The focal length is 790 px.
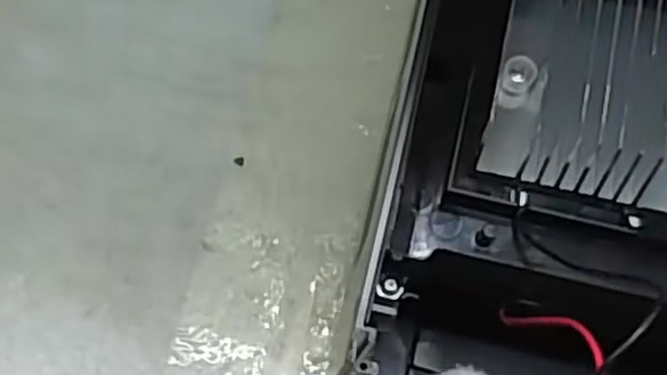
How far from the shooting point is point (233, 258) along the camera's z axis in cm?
34.0

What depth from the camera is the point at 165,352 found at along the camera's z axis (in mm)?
323

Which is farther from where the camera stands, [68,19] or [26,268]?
[68,19]

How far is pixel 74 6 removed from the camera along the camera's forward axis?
0.387 metres

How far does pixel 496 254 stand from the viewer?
0.811 ft

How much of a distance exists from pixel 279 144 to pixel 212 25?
0.233 feet

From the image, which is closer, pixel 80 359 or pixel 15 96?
pixel 80 359

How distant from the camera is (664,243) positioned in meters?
0.249

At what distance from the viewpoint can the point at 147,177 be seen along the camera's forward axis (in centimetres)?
35.3

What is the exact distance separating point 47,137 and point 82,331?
0.094m

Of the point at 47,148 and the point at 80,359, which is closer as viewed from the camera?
the point at 80,359

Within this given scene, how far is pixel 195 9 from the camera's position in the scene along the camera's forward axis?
1.268 ft

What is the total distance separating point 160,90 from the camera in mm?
371

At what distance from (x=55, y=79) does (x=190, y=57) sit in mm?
65

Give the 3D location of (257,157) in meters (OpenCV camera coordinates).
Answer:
(-0.035, -0.013, 0.360)

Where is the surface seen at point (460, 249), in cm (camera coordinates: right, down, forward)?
(3.9, 1.9, 24.7)

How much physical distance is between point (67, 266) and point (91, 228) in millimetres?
19

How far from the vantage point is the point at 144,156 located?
0.357m

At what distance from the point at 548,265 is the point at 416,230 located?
42 millimetres

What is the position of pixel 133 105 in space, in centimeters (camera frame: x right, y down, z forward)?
(-9.3, -3.8, 36.8)

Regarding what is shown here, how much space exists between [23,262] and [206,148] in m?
0.095
